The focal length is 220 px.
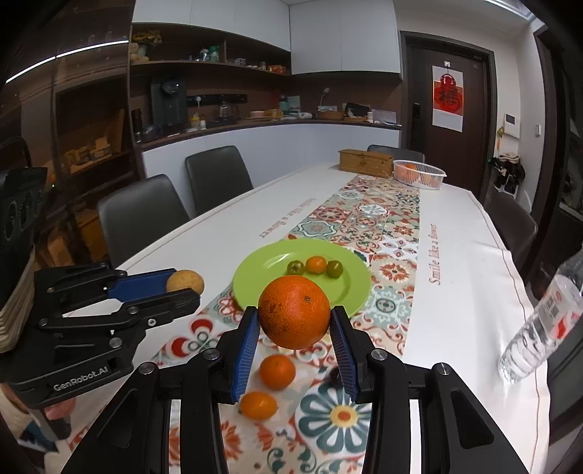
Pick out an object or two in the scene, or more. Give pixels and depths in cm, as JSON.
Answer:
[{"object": "dimpled orange", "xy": [294, 316], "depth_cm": 10.2}, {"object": "patterned runner", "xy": [368, 218], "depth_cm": 57.2}]

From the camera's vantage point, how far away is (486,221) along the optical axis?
56.3cm

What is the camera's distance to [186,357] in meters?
0.247

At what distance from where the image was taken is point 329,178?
2.971ft

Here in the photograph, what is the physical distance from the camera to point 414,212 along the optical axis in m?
0.611

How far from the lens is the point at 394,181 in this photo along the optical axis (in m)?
0.902

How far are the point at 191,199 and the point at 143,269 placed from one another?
2.563ft

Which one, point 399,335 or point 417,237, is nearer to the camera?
point 399,335

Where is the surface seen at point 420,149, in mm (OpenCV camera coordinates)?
(1282, -1039, 1876)

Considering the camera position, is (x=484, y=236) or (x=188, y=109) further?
(x=188, y=109)

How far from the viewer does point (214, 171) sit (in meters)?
1.086

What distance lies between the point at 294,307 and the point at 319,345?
190mm

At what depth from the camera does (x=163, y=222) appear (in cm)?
81.9

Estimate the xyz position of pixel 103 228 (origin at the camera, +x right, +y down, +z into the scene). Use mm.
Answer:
(-746, -88, 634)

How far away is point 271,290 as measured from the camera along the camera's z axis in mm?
113

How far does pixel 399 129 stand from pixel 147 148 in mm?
1866

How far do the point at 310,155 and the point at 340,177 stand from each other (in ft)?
4.108

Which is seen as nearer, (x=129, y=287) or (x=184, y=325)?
(x=129, y=287)
